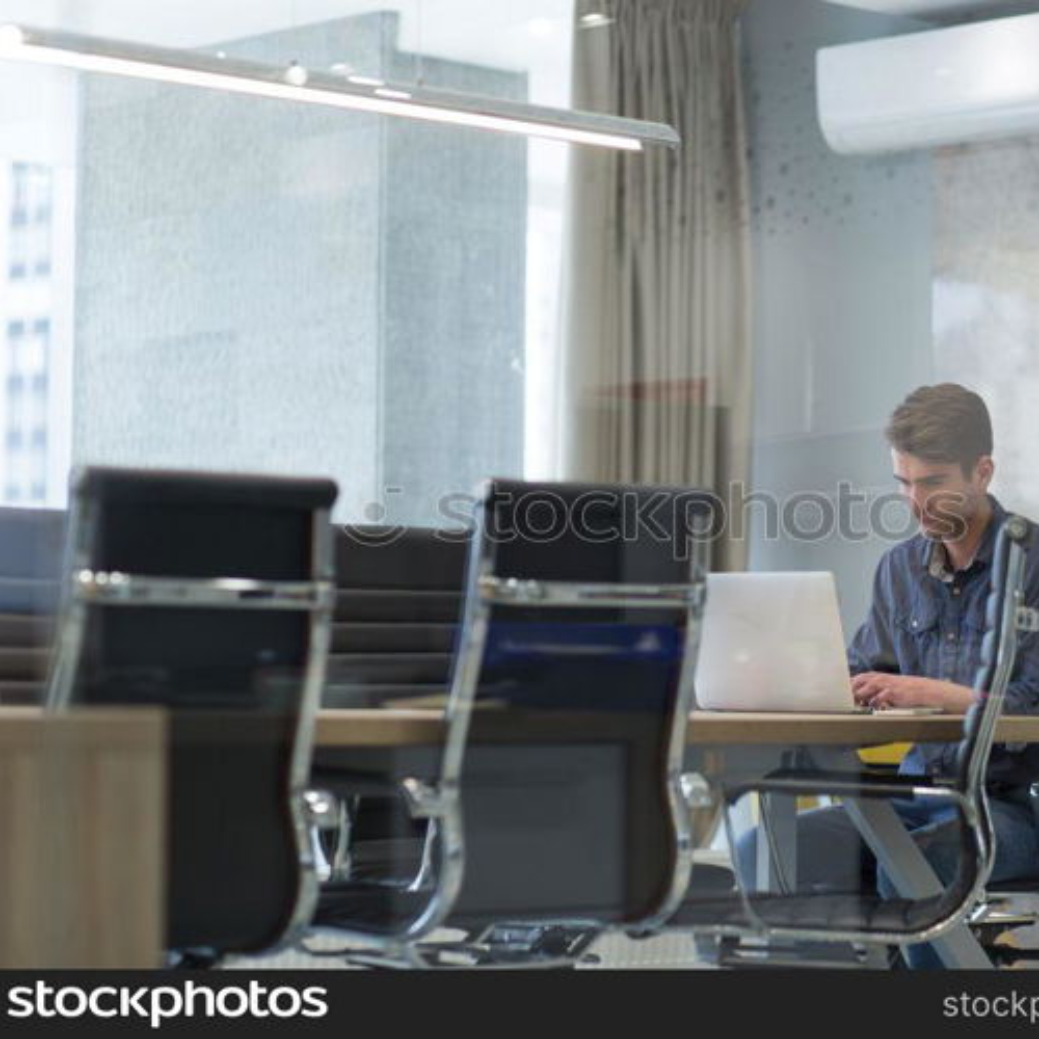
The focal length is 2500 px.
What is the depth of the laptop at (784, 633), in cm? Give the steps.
Edge pixels: (698, 650), (847, 650)
Real size ~ 29.8 cm
Apparent size = 847 - 698 = 149 px
Depth = focal length * real size / apparent size = 2500 * 29.8 / 149 = 500.0 cm
